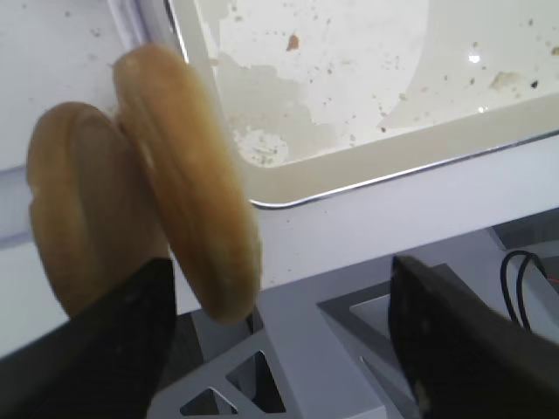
Estimate the distance that separates the surface at (91,41) and the tray at (385,166). Give it in cm. Number only.
13.6

Say the depth of the surface at (231,362). Give it in cm. Number only.
37.7

depth of the tray at (385,166)
Give it in cm. Number only.
19.8

What's the z-distance of the surface at (429,140) from the camera? Give it in cm. Number only.
20.7

How far is the surface at (240,208) from where the picture was taken? Give it in cm. Number only.
10.8

Is the distance from the camera to the surface at (498,352) greater than the distance to the surface at (461,154)? Reply YES or NO.
NO.

What's the z-distance of the surface at (283,316) from the camera? Give it in cm. Number only.
47.8

Say the depth of the surface at (91,41). Give it in cm. Number only.
17.4

